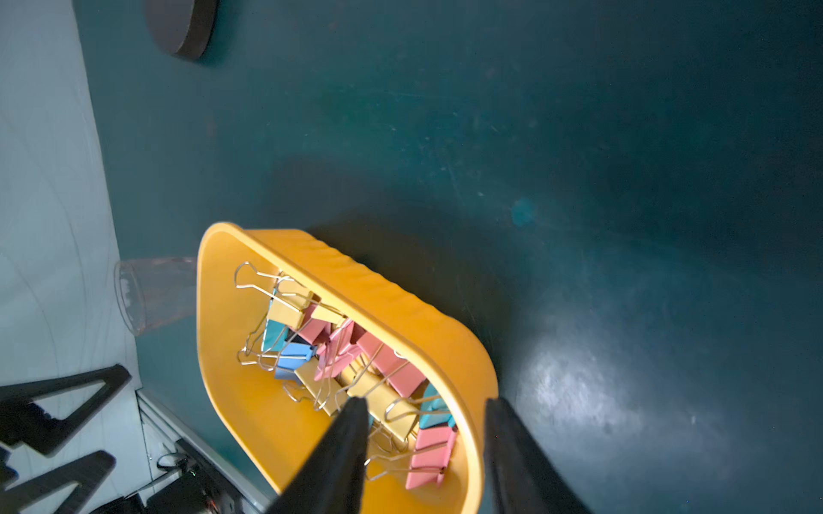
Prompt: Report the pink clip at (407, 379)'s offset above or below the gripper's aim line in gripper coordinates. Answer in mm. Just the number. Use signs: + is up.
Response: -70

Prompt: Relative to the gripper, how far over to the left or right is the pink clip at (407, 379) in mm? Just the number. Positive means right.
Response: -10

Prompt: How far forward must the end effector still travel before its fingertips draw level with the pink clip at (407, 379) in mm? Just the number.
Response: 74

